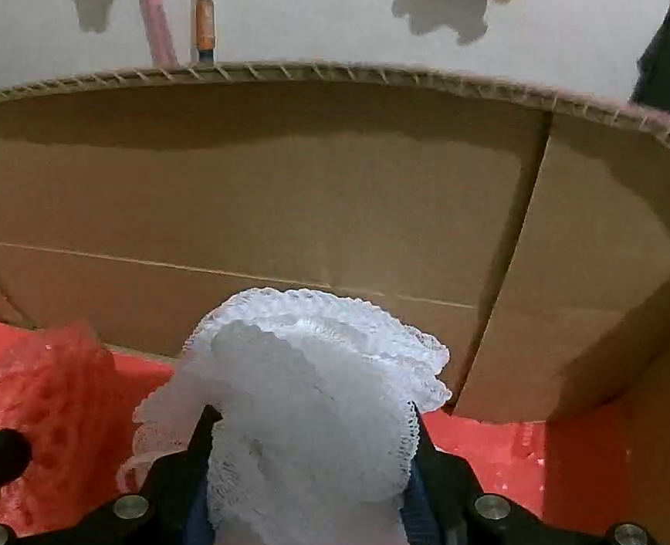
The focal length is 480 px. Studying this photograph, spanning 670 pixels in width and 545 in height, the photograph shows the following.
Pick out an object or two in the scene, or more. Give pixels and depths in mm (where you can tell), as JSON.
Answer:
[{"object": "red pouf", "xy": [49, 404], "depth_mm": 137}, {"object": "white mesh bath pouf", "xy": [312, 458]}, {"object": "box", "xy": [234, 188], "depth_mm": 117}]

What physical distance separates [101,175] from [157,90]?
1.47 inches

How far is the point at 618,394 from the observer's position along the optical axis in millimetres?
153

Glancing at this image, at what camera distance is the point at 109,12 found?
0.916m

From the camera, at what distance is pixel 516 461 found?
170mm

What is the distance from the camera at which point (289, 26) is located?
905 millimetres

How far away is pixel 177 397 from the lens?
11.7 centimetres

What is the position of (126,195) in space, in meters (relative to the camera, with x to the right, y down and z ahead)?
(-0.059, -0.022, 0.125)

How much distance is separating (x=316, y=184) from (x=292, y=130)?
16 mm

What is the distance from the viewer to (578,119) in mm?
83

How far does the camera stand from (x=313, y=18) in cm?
88.4

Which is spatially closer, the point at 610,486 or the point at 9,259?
the point at 610,486

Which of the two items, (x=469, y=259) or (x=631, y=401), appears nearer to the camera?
(x=469, y=259)

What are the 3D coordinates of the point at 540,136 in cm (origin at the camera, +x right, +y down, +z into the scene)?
(4.2, -2.8, 8.9)

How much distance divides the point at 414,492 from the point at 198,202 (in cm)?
8.9

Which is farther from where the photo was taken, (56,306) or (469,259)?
(56,306)

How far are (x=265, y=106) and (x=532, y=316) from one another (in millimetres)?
92

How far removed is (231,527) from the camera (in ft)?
0.293
